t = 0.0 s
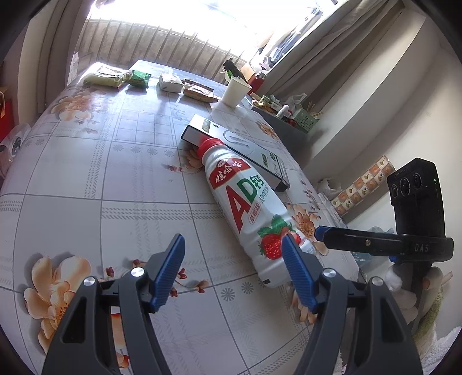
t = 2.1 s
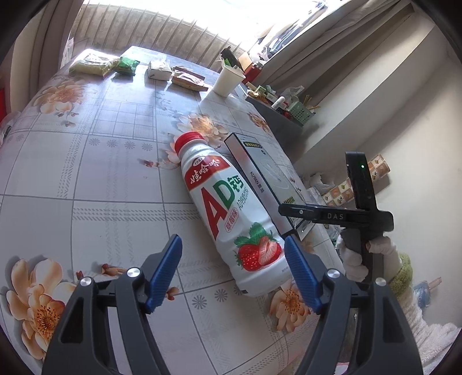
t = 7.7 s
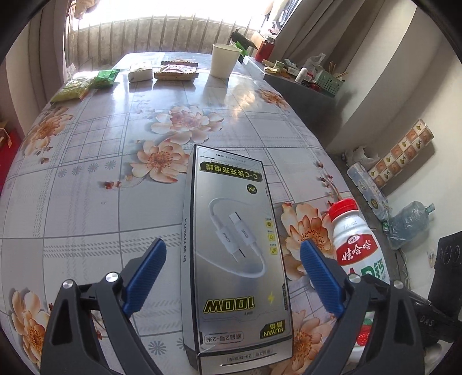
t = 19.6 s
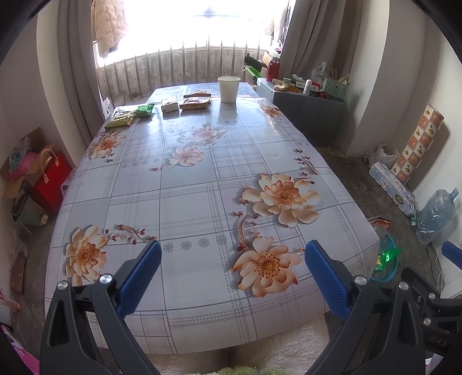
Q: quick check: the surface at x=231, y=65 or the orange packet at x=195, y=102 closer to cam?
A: The orange packet at x=195, y=102.
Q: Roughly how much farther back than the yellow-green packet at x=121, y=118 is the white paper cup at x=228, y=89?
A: 69 mm.
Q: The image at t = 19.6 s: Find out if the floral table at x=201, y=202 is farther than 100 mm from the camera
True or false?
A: True.
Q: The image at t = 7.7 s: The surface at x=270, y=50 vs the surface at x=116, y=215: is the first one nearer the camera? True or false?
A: False.
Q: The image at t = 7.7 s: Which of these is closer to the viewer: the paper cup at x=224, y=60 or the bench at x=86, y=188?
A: The bench.
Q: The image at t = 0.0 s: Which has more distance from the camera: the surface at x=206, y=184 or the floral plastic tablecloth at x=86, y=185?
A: The surface at x=206, y=184.
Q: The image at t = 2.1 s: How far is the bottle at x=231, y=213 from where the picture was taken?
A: 161 mm.
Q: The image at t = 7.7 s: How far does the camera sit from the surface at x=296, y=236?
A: 191 mm.
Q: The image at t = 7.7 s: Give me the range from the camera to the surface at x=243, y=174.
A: 166 mm.
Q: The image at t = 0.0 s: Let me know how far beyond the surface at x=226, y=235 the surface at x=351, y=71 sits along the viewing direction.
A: 754 mm.
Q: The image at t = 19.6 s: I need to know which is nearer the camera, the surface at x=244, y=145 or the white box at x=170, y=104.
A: The surface at x=244, y=145.
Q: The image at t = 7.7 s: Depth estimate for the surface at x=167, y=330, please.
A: 108 mm.
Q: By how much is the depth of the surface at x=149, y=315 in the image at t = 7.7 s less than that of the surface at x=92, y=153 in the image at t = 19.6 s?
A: 248 mm.
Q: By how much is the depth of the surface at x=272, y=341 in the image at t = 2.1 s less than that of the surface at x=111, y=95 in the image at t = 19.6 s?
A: 1576 mm.
